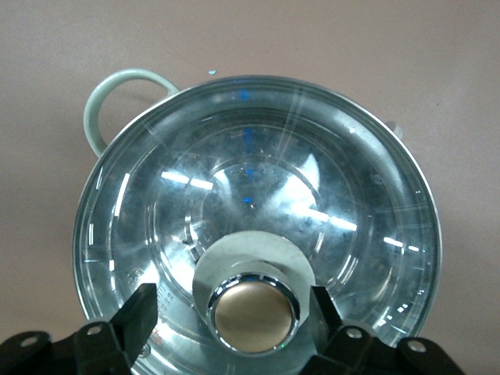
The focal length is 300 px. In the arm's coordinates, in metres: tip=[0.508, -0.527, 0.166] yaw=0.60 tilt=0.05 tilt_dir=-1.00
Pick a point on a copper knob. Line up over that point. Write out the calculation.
Copper knob: at (254, 313)
Where the gripper would land: (233, 305)
Offset right in the picture ≈ 0.012 m
Offset up in the picture ≈ 0.009 m (measured parallel to the ground, though from here the point appears below the landing spot)
Picture right, in the arm's axes = (cos(yaw), sin(yaw)) = (cos(0.60), sin(0.60)) = (0.825, 0.565)
Picture up, in the arm's axes = (-sin(yaw), cos(yaw)) = (-0.565, 0.825)
Move = offset right × picture right + offset up × picture up = 0.012 × (0.825, 0.565) + 0.009 × (-0.565, 0.825) = (0.005, 0.014) m
New position = tip + move = (0.508, -0.527) + (0.005, 0.014) = (0.513, -0.513) m
Distance to move = √(0.005² + 0.014²) = 0.015 m
Already lined up (within 0.02 m)? 0.015 < 0.02, so yes
